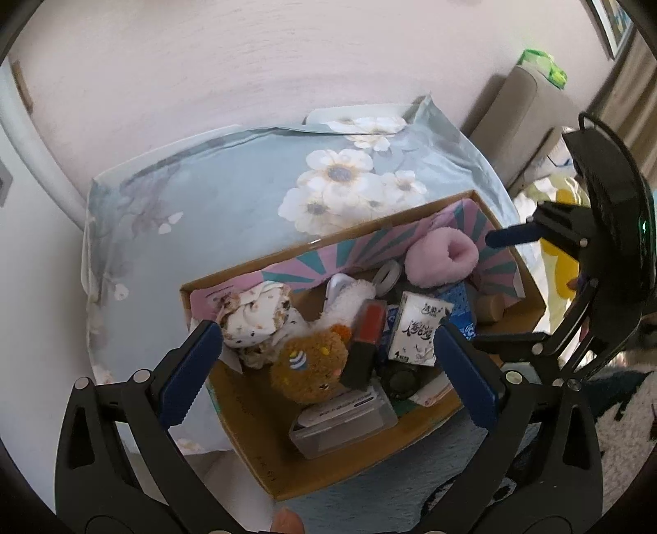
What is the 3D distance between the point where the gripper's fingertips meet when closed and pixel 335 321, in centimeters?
11.9

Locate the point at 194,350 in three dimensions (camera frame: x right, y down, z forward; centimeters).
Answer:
(-5.0, 3.4, 8.1)

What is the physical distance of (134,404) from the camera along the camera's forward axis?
48 mm

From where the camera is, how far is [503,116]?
0.424 metres

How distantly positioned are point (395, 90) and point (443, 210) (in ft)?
0.986

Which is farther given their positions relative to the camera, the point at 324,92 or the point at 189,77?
the point at 324,92

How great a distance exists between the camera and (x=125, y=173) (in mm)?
321

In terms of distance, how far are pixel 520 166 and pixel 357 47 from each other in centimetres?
60.9

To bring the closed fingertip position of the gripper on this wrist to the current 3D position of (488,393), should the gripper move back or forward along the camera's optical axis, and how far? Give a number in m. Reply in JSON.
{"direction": "back", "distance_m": 0.071}

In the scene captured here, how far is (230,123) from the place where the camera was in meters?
0.364

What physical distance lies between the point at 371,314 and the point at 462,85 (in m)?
0.546

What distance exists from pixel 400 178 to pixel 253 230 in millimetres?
275

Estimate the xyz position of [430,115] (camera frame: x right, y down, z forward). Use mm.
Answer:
(218, -303, 442)

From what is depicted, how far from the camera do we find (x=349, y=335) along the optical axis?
23.6cm

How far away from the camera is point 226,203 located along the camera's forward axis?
0.358 metres

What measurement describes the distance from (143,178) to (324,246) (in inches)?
14.29

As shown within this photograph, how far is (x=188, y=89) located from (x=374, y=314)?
39.5cm

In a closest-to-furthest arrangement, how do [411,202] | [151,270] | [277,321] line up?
[277,321] < [151,270] < [411,202]

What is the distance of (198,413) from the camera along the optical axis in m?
0.223

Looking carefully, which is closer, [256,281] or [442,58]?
[256,281]

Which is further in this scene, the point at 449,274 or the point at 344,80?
the point at 344,80

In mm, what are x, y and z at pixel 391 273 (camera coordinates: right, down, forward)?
(71, 16, 277)

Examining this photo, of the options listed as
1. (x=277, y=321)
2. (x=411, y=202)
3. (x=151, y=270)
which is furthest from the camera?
(x=411, y=202)

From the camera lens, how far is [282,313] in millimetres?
227

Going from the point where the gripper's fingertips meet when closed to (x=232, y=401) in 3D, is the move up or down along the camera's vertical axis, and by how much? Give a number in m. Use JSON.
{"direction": "down", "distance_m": 0.089}

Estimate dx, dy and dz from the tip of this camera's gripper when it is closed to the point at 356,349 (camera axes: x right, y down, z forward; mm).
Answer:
(27, 49, 92)

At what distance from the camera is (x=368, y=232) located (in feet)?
0.797
